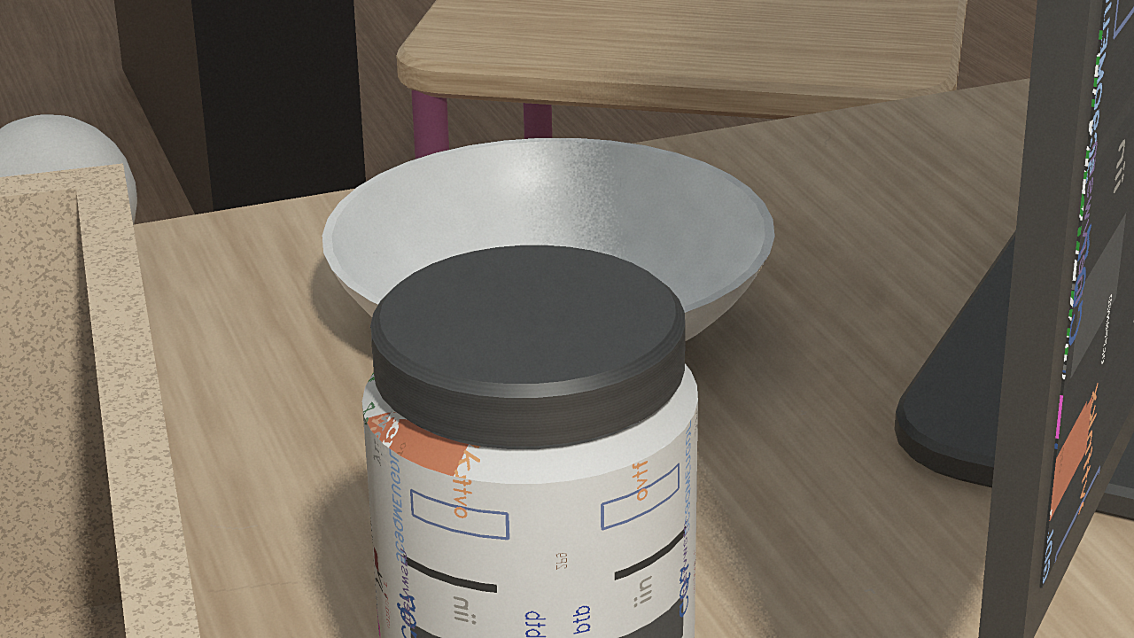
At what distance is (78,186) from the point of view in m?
0.494

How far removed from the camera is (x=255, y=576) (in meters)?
0.562

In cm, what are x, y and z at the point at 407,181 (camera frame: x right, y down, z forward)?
(-5.3, -4.6, 70.8)

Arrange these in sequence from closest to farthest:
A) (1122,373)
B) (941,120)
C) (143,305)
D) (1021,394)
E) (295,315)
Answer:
1. (1021,394)
2. (1122,373)
3. (143,305)
4. (295,315)
5. (941,120)

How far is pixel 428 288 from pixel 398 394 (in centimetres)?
3.2

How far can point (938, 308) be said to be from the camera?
2.257 feet

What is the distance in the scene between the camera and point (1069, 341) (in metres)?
0.355

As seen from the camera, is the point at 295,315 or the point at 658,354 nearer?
the point at 658,354

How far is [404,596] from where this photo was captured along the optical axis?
0.446 meters

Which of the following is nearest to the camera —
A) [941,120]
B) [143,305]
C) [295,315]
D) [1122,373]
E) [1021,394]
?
[1021,394]

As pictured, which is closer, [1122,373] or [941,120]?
[1122,373]

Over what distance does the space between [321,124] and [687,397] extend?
1937 mm

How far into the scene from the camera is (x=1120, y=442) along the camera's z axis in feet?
1.417

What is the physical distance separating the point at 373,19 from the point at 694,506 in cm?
267.6

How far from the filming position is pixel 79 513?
532 mm

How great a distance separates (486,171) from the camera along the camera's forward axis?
723mm

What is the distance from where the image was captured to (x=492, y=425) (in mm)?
416

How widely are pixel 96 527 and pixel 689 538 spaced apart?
6.57 inches

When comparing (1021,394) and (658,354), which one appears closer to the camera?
(1021,394)

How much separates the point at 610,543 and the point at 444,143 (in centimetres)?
128.1

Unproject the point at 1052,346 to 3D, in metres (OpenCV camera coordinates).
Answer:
(0.079, 0.005, 0.346)

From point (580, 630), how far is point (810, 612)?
0.122 m

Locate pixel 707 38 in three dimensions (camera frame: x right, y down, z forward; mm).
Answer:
(112, -223, 1686)
